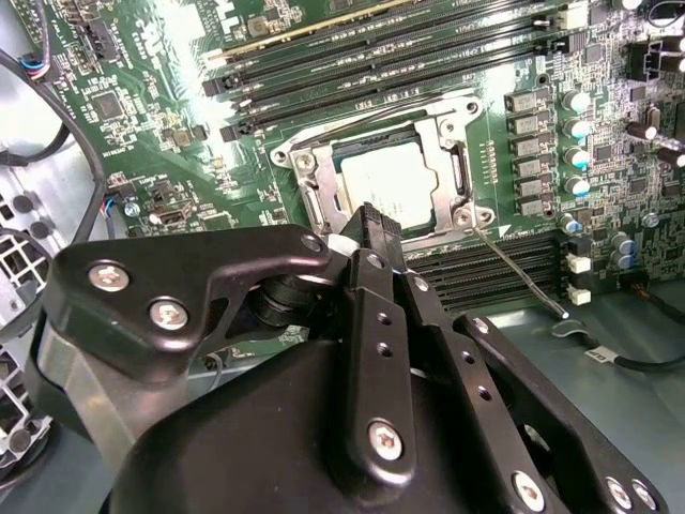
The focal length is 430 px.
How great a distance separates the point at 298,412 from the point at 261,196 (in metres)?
0.162

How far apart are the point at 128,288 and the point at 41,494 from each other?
8.80 inches

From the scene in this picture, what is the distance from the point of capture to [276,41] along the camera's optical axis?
184mm

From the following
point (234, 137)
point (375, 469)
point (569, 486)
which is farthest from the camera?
point (234, 137)

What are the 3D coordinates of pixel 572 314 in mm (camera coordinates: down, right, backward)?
(34, 128, -234)

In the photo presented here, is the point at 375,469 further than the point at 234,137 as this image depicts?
No

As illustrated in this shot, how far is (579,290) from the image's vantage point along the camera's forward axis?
22.0cm

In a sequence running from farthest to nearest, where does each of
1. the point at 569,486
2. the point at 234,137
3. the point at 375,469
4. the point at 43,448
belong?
the point at 43,448, the point at 234,137, the point at 569,486, the point at 375,469

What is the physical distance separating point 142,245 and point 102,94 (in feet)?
0.511

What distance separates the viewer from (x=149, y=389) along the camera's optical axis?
7.1 cm

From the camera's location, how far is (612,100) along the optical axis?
19.1 cm

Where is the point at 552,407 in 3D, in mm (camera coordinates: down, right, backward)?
(35, 48, -96)

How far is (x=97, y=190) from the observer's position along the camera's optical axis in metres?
0.202

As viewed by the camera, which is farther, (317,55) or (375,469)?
(317,55)

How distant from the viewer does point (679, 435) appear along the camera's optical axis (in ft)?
0.543

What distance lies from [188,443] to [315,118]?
166 millimetres

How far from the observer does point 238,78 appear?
19.1cm

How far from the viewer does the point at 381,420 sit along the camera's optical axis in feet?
0.227

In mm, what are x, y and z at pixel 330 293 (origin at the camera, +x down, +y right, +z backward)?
(11, -3, -119)

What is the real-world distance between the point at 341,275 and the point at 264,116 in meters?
0.111

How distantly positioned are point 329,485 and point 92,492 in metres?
0.211

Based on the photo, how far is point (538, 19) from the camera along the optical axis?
174 mm
